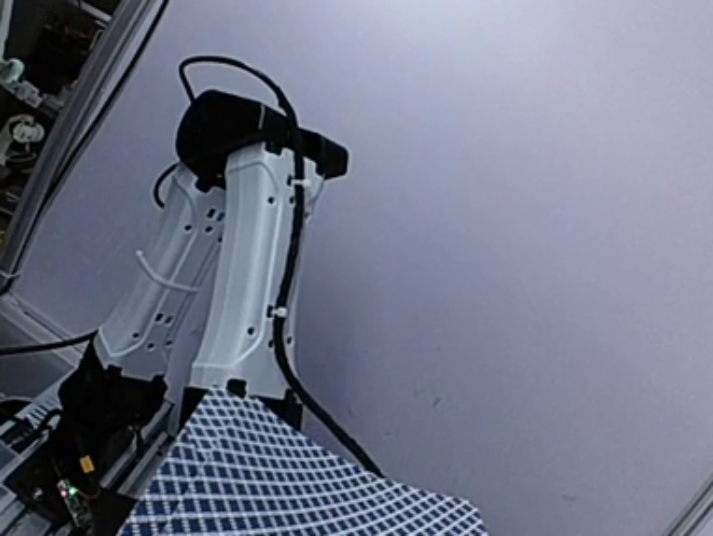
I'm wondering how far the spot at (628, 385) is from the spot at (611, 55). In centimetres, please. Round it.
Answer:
I'd say 43cm.
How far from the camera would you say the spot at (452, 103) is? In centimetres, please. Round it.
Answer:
Roughly 73cm.
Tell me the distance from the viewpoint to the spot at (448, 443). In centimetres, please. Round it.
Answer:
It's about 82cm away.
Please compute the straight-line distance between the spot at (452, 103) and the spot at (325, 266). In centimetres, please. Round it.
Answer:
My estimate is 25cm.
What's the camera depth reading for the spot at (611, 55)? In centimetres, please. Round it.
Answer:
Maybe 71cm.
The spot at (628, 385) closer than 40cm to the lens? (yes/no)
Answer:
no
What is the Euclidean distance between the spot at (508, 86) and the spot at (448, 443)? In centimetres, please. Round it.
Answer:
That's roughly 46cm.
